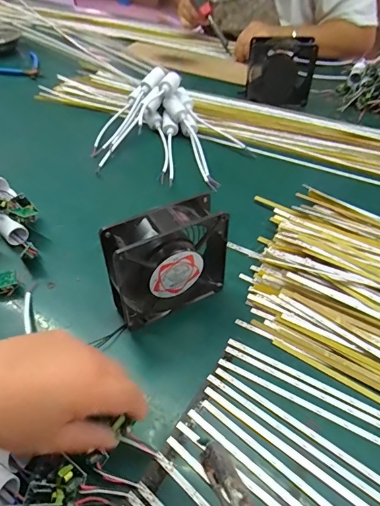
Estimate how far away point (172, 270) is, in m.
0.39
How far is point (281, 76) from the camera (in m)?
0.76
